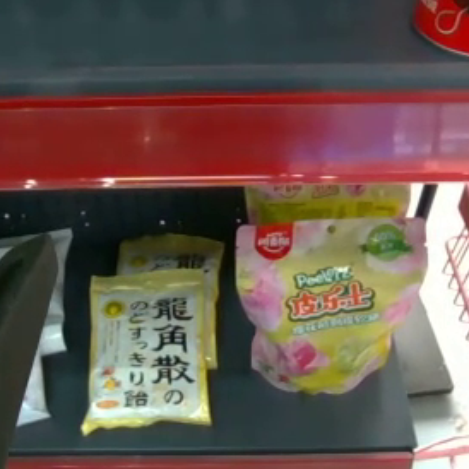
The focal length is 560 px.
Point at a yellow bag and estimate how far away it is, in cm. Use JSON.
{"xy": [149, 379], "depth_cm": 61.5}
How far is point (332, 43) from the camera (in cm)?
26.0
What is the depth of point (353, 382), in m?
0.646
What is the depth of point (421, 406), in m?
1.198
